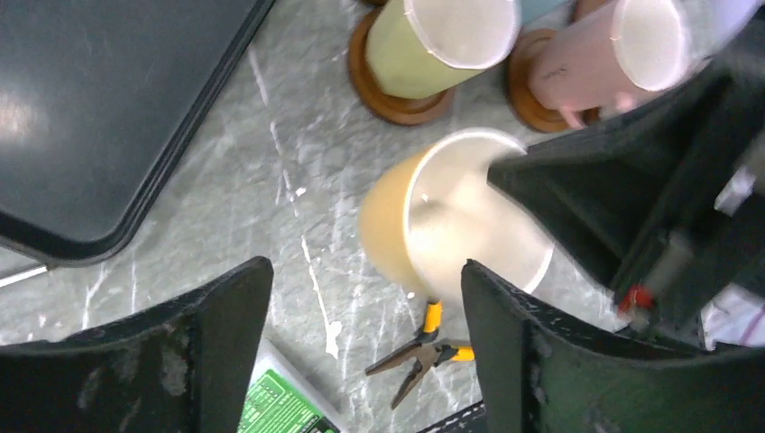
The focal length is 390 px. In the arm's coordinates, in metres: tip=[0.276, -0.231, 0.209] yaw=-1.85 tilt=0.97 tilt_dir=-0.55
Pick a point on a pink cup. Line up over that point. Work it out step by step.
Pink cup: pixel (614, 59)
Where the gripper would land: (290, 244)
Offset right in the image ≈ 0.226 m
Offset up in the image ≈ 0.148 m
Image right, in the arm's axes = (cos(yaw), sin(yaw)) = (cos(-1.85), sin(-1.85)) = (-0.276, -0.961)
Image up, in the arm's axes = (-sin(yaw), cos(yaw)) = (0.961, -0.276)
Move = offset right × image right + offset up × image up = 0.226 × (-0.276, -0.961) + 0.148 × (0.961, -0.276) = (0.080, -0.258) m
New position = tip + move = (0.276, -0.231) + (0.080, -0.258) = (0.356, -0.489) m
Length of the move = √(0.080² + (-0.258)²) = 0.270 m
Lined up to begin with (within 0.02 m)? 0.270 ≥ 0.02, so no
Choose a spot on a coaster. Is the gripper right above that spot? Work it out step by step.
Coaster: pixel (405, 112)
Where the gripper would land: (290, 244)
Offset right in the image ≈ 0.099 m
Offset up in the image ≈ 0.121 m
Image right, in the arm's axes = (cos(yaw), sin(yaw)) = (cos(-1.85), sin(-1.85)) = (-0.276, -0.961)
Image up, in the arm's axes = (-sin(yaw), cos(yaw)) = (0.961, -0.276)
Move = offset right × image right + offset up × image up = 0.099 × (-0.276, -0.961) + 0.121 × (0.961, -0.276) = (0.089, -0.129) m
New position = tip + move = (0.276, -0.231) + (0.089, -0.129) = (0.365, -0.360) m
Length of the move = √(0.089² + (-0.129)²) = 0.157 m
Lined up (within 0.02 m)? 0.157 ≥ 0.02, so no
